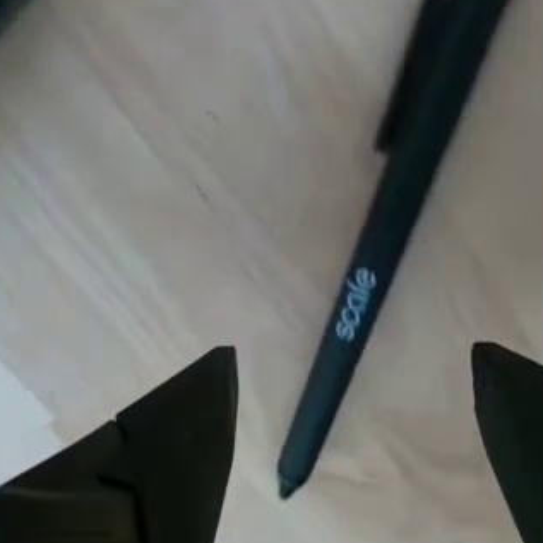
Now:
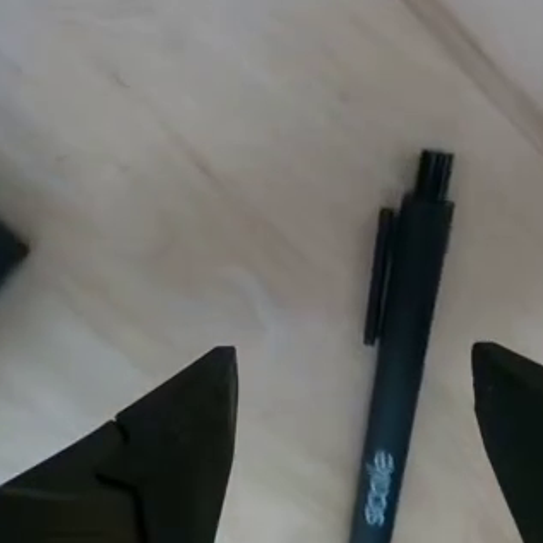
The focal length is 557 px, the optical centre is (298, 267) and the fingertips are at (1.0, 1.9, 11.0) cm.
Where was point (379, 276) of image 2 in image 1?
[406, 74]
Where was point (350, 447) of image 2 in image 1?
[334, 264]
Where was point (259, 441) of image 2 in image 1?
[244, 235]
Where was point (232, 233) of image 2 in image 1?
out of view
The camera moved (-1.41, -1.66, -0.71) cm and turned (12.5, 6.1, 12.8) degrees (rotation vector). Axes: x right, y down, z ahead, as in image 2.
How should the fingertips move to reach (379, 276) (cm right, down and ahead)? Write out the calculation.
Match in image 1: (406, 74)
Lens distortion: small
With the camera's turn undone = (406, 74) rotated by (-12.5, -6.1, -12.8) degrees = (312, 192)
Shift in y = 192 - 276 = -84 px
Pixels from centre = 192 - 267 = -75 px
Depth = (focal length * move down - pixels from centre * move ahead) / shift = (557 * (-1.66) - (-75) * (-0.71)) / (-84) = (-924.62 - 53.25) / (-84) = -977.87 / (-84) = 11.6 cm
Right of the camera = (x - centre x) * depth / focal length = (379 - 298) * 11.6 / 557 = 1.7 cm
Down from the camera = (y - centre y) * depth / focal length = (276 - 267) * 11.6 / 557 = 0.2 cm
From the fingertips = (right, down, depth) - fingertips = (1.7, 0.2, 11.6) - (1.0, 1.9, 11.0) = (0.7, -1.7, 0.6) cm
Between the fingers? maybe
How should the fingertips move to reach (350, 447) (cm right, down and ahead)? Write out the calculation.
Match in image 1: (334, 264)
Lens distortion: small
With the camera's turn undone = (334, 264) rotated by (-12.5, -6.1, -12.8) degrees = (287, 385)
Shift in x = 287 - 350 = -63 px
Pixels from centre = 287 - 298 = -11 px
Depth = (focal length * move right - pixels from centre * move ahead) / shift = (557 * (-1.41) - (-11) * (-0.71)) / (-63) = (-785.37 - 7.81) / (-63) = -793.18 / (-63) = 12.6 cm
Right of the camera = (x - centre x) * depth / focal length = (350 - 298) * 12.6 / 557 = 1.2 cm
Down from the camera = (y - centre y) * depth / focal length = (447 - 267) * 12.6 / 557 = 4.1 cm
From the fingertips = (right, down, depth) - fingertips = (1.2, 4.1, 12.6) - (1.0, 1.9, 11.0) = (0.2, 2.2, 1.6) cm
Between the fingers? no
